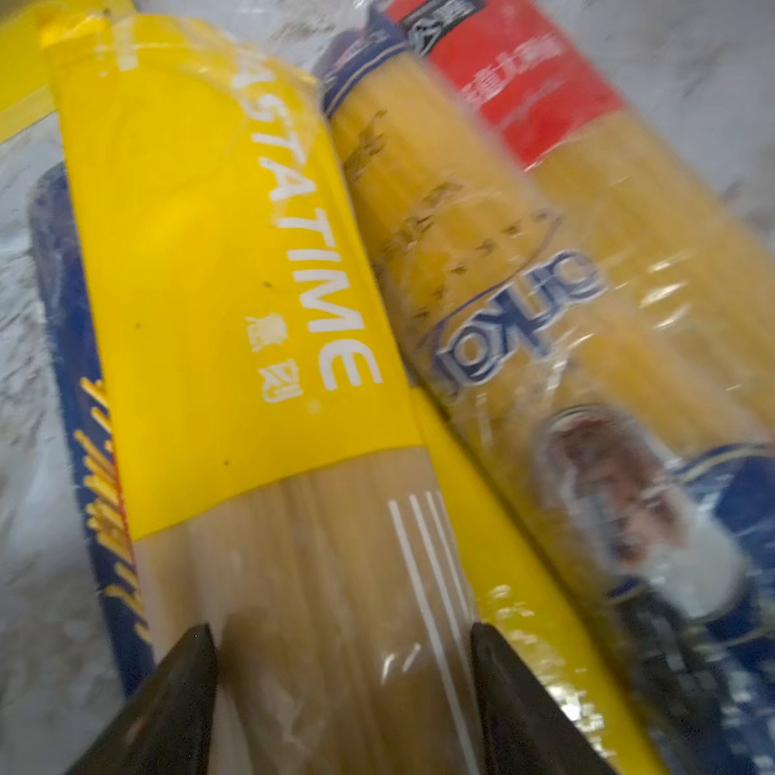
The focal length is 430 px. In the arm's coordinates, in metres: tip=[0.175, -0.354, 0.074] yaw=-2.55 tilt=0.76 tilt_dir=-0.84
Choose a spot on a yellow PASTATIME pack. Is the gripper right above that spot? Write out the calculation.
Yellow PASTATIME pack: at (251, 361)
Where the gripper would land: (341, 657)
Error right in the image ~ -0.018 m
Error up in the image ~ 0.061 m
Image right, in the arm's axes = (cos(yaw), sin(yaw)) = (cos(-2.55), sin(-2.55)) = (-0.830, -0.558)
Image up, in the arm's axes = (-sin(yaw), cos(yaw)) = (0.558, -0.830)
Move = error right * image right + error up * image up = -0.018 * (-0.830, -0.558) + 0.061 * (0.558, -0.830) = (0.049, -0.041) m
Goal = tip + move = (0.175, -0.354) + (0.049, -0.041) = (0.224, -0.395) m
Length of the move = sqrt(0.049**2 + (-0.041)**2) = 0.064 m
Lined up (within 0.02 m)? 0.064 >= 0.02, so no
